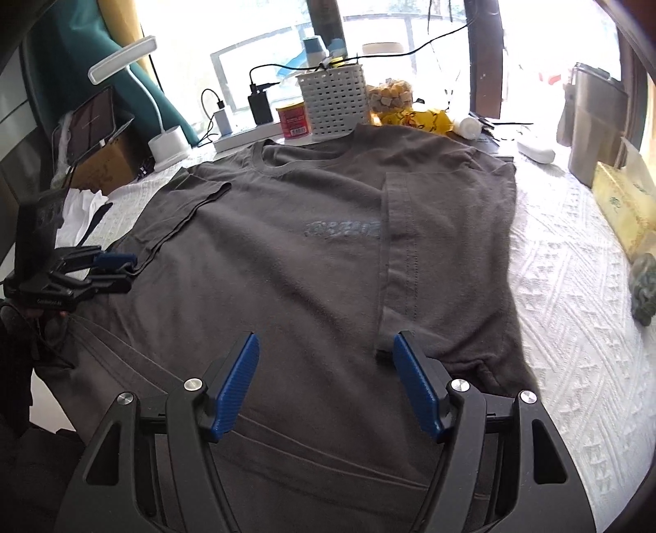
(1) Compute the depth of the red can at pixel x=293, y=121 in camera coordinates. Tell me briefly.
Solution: 37.6 centimetres or so.
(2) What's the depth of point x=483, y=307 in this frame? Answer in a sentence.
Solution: It's roughly 12.3 centimetres from the lens.
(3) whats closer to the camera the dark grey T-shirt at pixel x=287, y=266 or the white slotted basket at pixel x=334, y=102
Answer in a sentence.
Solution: The dark grey T-shirt is in front.
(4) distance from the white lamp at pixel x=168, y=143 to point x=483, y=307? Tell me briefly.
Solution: Straight line: 66.9 centimetres.
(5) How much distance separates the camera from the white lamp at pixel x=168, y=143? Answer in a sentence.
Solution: It's roughly 47.2 centimetres from the lens.
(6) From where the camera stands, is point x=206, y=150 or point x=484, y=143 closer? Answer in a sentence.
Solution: Point x=484, y=143 is closest.
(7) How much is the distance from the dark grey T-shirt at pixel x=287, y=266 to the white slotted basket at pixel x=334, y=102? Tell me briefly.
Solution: Estimated: 27.4 centimetres.
